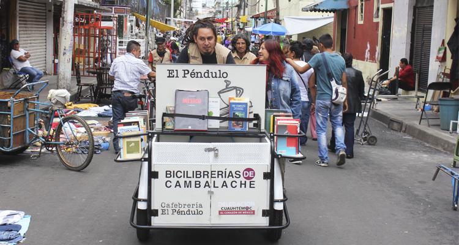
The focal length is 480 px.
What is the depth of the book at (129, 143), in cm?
416.8
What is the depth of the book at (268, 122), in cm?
471.9
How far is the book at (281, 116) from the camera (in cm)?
429.7
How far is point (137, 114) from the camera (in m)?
4.602
